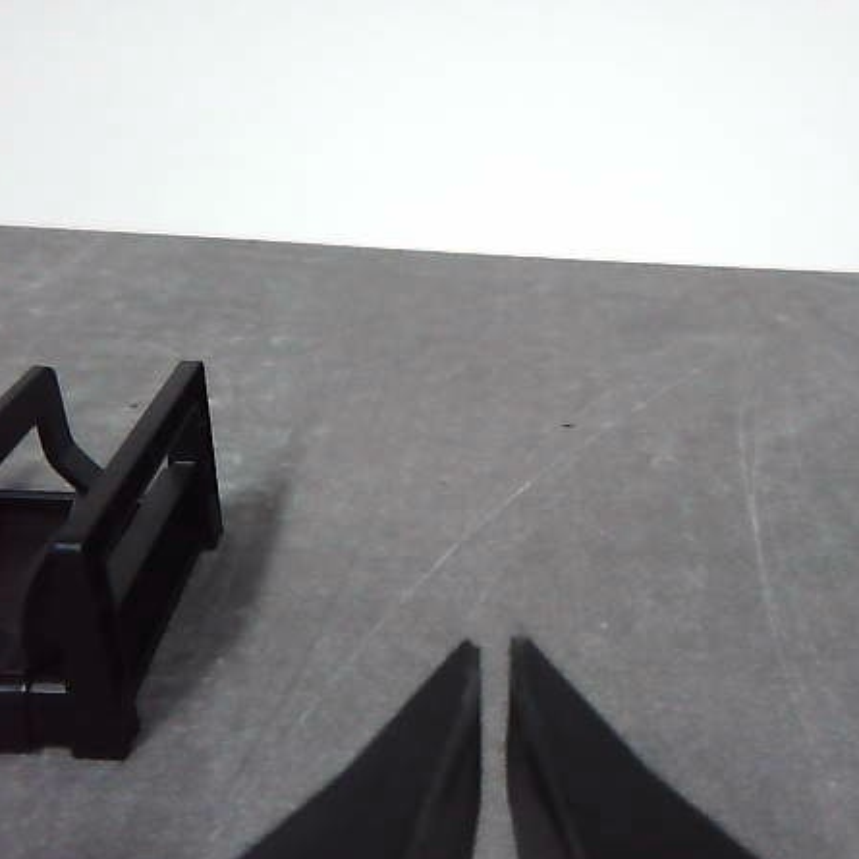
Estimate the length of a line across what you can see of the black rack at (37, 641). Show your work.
Actual size: about 13.1 cm
Opposite edges: (38, 745), (41, 367)
Size in the image = sqrt((41 - 38)^2 + (745 - 367)^2) = 378 px
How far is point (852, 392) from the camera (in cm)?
52.3
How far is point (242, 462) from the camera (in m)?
0.411
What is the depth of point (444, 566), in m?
0.352
